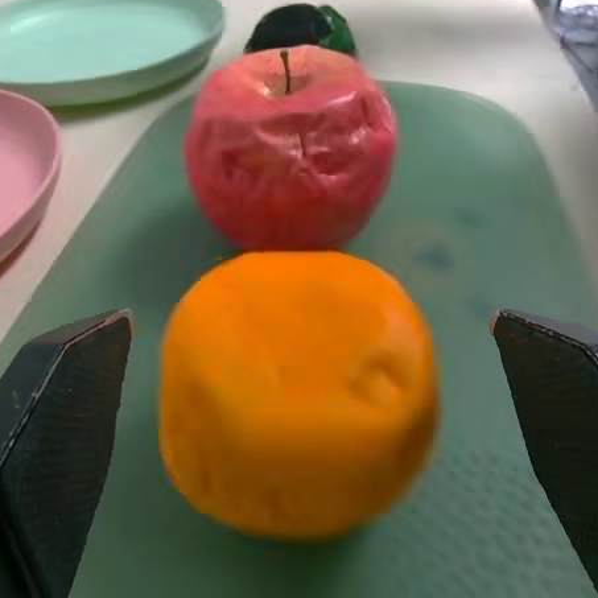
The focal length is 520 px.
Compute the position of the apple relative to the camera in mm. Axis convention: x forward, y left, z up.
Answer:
(165, -9, 47)
